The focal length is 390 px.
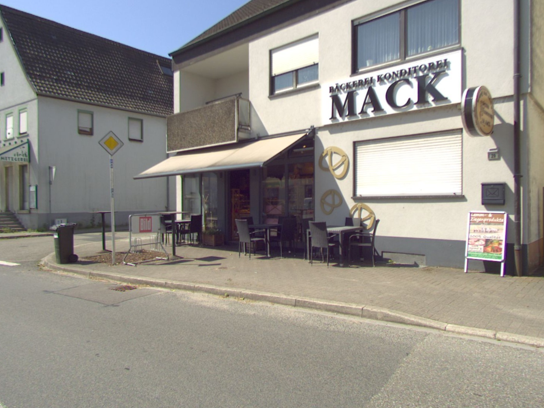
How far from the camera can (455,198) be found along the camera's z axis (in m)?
7.68

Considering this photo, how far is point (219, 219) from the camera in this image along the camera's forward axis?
12.4m

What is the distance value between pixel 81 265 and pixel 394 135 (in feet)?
25.3

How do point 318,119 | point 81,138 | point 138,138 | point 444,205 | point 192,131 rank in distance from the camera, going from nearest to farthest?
point 444,205 → point 318,119 → point 192,131 → point 81,138 → point 138,138

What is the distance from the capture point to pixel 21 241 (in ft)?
56.7

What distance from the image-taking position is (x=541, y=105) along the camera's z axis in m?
7.71

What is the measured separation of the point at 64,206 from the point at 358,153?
17640mm

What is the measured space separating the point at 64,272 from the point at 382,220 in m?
7.17

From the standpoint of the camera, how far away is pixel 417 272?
7.41m

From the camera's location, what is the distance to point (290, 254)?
10111mm

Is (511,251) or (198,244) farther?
(198,244)

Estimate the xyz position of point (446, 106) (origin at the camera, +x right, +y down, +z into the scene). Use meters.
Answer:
(3.48, -1.88, 7.83)

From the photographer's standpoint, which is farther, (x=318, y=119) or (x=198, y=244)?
(x=198, y=244)

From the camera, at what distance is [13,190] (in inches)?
852

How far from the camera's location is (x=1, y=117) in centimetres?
2246

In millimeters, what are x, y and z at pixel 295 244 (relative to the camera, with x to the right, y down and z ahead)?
(635, 1044, 10357)

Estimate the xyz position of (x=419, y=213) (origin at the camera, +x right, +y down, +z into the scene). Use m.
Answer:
(3.07, 0.19, 8.16)

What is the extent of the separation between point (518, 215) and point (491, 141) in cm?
138

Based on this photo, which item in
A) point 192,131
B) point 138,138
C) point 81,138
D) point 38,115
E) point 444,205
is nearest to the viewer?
point 444,205

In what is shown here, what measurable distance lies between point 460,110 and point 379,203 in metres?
2.45

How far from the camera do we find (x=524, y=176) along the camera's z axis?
679 cm

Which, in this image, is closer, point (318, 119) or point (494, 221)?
point (494, 221)

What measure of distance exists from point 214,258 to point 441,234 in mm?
5340
